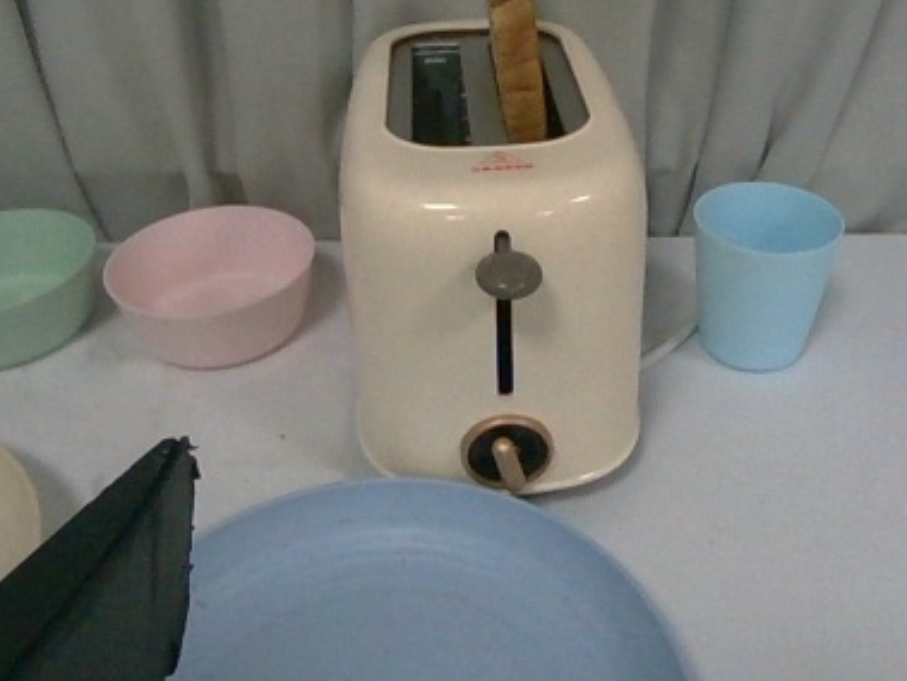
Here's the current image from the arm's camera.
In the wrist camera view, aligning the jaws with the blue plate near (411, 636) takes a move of 1.2 inches to the left and 10.0 inches down.
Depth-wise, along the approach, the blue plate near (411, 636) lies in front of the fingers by 6.5 inches.
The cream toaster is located 10.4 inches from the end effector's fingertips.
